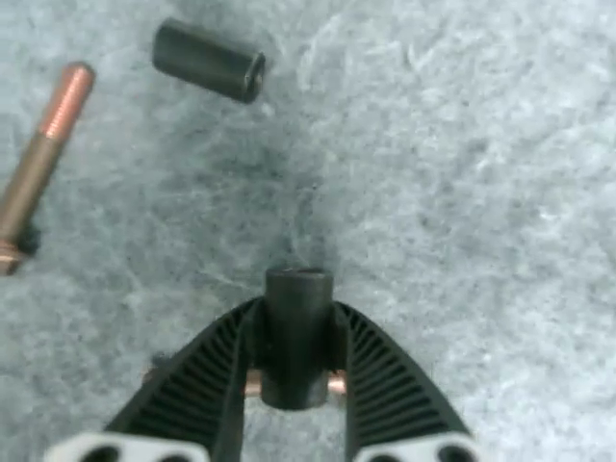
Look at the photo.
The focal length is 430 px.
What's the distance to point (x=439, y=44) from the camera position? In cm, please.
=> About 15.2 centimetres.
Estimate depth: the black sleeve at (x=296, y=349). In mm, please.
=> About 112 millimetres.
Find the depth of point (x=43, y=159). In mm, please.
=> About 143 millimetres.
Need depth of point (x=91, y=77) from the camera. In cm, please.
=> About 15.0 centimetres.
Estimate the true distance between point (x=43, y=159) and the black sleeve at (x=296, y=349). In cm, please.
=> About 10.5 centimetres.
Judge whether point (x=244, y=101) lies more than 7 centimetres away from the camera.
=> Yep.
